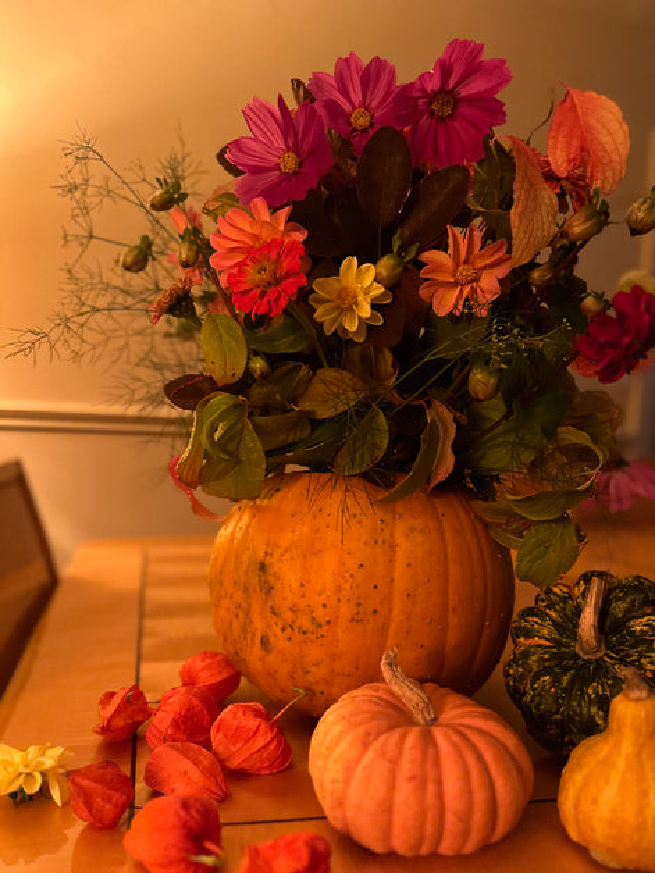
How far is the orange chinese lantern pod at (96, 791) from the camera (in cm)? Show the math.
Edge pixels: (100, 762), (100, 829)
True size ~ 4.5 cm
Size in pixels = 829 - 762 = 67 px
Focal length ~ 840 px
Distance = focal length * true size / size in pixels = 840 * 4.5 / 67 = 56.4 cm
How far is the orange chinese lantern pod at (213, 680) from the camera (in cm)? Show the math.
Edge pixels: (185, 661), (238, 687)
True size ~ 5.4 cm
Size in pixels = sqrt((238 - 185)**2 + (687 - 661)**2) = 59 px
Distance = focal length * true size / size in pixels = 840 * 5.4 / 59 = 76.9 cm
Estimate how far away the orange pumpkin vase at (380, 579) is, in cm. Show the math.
Edge pixels: (210, 593), (514, 593)
True size ~ 25.2 cm
Size in pixels = 514 - 210 = 304 px
Distance = focal length * true size / size in pixels = 840 * 25.2 / 304 = 69.6 cm
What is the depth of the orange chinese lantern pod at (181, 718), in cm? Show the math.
Edge pixels: (151, 716), (215, 716)
True size ~ 5.1 cm
Size in pixels = 215 - 151 = 64 px
Distance = focal length * true size / size in pixels = 840 * 5.1 / 64 = 66.9 cm
